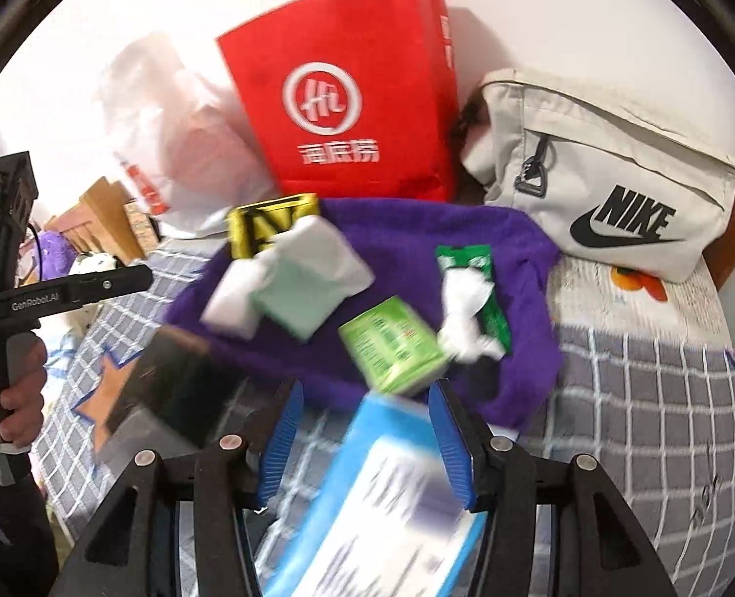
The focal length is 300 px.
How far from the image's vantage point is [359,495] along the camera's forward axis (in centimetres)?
12.8

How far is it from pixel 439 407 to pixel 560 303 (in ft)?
0.673

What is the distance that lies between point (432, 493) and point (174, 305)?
0.983 ft

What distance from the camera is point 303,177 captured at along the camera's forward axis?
0.353 m

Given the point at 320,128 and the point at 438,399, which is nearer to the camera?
the point at 438,399

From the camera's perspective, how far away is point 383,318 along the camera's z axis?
230 mm

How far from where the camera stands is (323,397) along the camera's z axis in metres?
0.204

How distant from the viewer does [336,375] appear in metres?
0.233

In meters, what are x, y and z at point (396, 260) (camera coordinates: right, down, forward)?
(0.029, -0.038, 0.301)

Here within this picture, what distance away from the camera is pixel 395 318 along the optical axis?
0.228 metres

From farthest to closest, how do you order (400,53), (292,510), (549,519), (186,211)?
(186,211) → (400,53) → (292,510) → (549,519)

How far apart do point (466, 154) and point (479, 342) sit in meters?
0.206

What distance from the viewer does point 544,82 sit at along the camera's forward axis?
0.589 feet

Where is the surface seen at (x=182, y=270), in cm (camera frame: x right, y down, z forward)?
(-27.0, -4.3, 37.9)

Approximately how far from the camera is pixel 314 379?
0.203 metres

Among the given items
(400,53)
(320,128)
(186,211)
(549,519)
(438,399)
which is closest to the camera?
(438,399)

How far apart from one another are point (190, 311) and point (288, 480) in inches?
7.82

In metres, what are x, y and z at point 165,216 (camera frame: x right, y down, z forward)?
(-0.298, -0.123, 0.361)

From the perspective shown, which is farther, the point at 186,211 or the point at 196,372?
the point at 186,211

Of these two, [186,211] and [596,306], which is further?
[186,211]

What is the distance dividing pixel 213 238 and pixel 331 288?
260 mm

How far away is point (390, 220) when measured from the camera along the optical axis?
1.051ft

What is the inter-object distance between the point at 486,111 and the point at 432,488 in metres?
0.333
